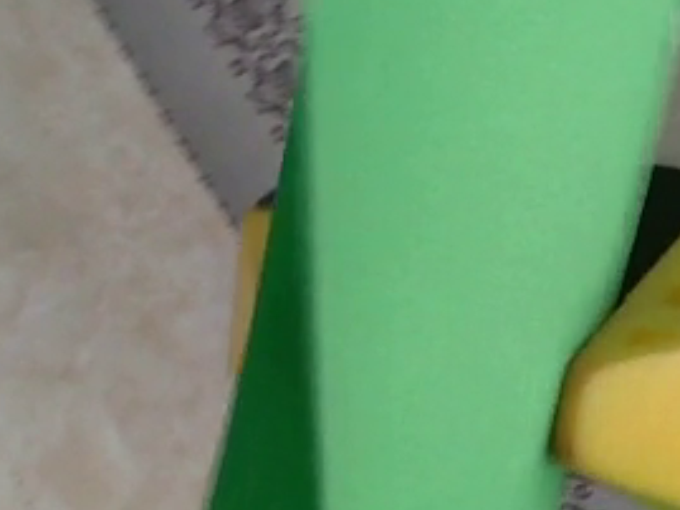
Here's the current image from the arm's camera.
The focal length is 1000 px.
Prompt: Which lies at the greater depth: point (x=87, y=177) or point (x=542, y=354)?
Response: Point (x=87, y=177)

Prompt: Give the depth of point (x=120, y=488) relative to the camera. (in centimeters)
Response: 47.0 cm

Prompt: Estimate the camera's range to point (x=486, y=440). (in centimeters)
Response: 12.5 cm

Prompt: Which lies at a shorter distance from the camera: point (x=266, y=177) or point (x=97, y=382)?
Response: Point (x=97, y=382)

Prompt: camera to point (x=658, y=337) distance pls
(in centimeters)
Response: 13.5 cm

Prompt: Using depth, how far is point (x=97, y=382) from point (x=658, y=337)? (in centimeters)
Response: 40.2 cm

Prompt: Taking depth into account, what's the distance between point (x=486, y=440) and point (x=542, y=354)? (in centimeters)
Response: 1.5 cm

